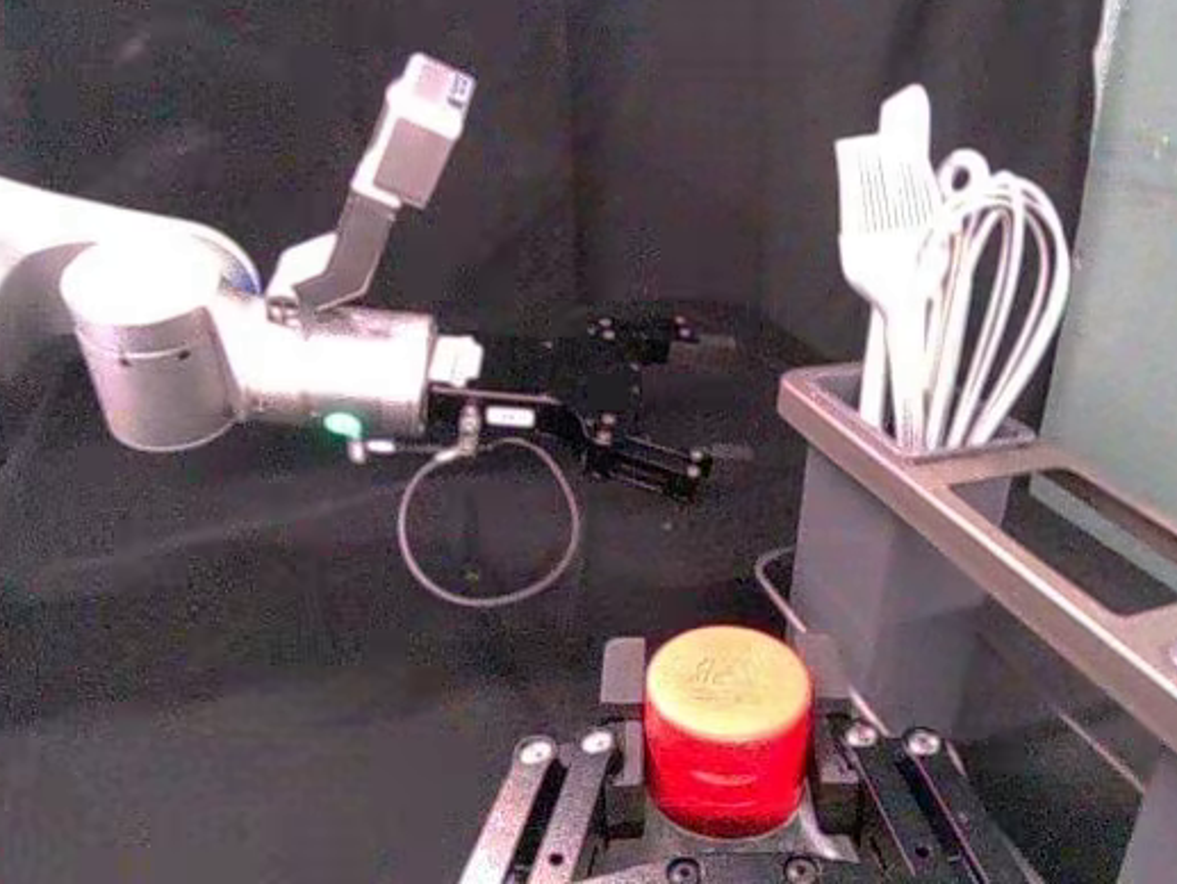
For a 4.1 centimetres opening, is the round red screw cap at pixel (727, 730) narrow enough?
Yes
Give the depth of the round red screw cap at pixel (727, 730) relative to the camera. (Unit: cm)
12.1
